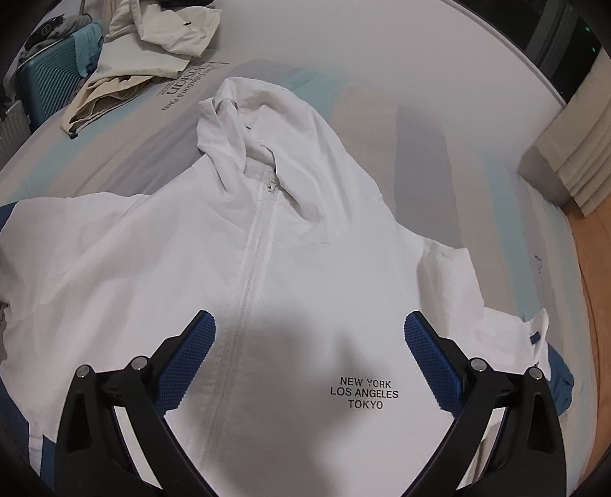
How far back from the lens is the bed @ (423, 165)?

approx. 0.428 m

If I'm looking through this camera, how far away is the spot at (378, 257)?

approx. 0.263 m

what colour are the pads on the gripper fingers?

The finger pads are dark blue.

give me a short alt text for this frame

A white zip-up jacket with a hood lies spread out on a striped bedsheet, seen between two gripper fingers.

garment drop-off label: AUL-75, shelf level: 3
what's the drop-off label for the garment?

The garment's drop-off label is AUL-75.

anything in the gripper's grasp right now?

No, nothing held

